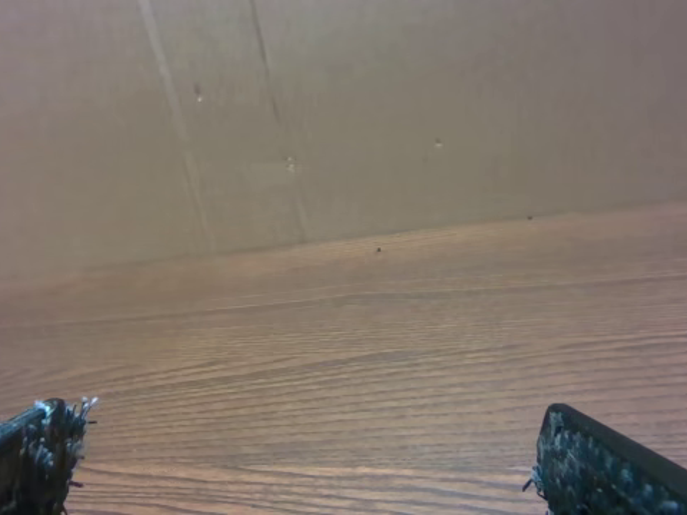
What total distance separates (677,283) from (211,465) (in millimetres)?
423

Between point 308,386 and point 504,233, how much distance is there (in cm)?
32.3

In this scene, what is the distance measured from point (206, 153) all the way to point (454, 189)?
1.096 ft

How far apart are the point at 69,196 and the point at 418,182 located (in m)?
0.520

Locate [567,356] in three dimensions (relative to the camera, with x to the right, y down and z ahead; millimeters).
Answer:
(173, 77, 370)

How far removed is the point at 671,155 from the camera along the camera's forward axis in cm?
55.4

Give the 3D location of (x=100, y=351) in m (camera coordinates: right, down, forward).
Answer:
(-0.268, 0.103, 0.495)

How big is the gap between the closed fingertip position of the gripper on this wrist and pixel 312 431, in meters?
0.266

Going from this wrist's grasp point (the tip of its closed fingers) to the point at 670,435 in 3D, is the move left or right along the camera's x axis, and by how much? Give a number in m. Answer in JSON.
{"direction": "right", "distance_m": 0.204}

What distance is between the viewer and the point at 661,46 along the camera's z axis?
0.509m

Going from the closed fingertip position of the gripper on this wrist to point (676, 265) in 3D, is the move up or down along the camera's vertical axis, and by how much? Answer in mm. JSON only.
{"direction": "up", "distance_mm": 27}

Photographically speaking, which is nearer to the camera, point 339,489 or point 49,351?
point 339,489

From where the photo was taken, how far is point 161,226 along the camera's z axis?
2.240ft

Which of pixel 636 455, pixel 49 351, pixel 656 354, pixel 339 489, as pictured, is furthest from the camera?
pixel 49 351

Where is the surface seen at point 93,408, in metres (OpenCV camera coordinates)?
(-0.227, 0.137, 0.408)

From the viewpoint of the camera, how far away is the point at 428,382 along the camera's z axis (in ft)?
1.208

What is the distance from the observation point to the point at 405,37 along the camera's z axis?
21.06 inches

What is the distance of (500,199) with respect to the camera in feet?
1.972

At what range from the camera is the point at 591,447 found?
80 millimetres

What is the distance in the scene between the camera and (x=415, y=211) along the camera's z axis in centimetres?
62.2

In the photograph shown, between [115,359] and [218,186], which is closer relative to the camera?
[115,359]

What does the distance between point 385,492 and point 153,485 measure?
16.4 centimetres

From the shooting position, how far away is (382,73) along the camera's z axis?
0.554m

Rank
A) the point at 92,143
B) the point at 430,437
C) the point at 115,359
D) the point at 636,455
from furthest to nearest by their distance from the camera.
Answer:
the point at 92,143
the point at 115,359
the point at 430,437
the point at 636,455

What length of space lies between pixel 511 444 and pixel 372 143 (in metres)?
0.396

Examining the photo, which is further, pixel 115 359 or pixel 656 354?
pixel 115 359

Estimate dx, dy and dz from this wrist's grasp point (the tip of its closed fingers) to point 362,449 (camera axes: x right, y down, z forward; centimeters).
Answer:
(1.9, 9.8, 22.6)
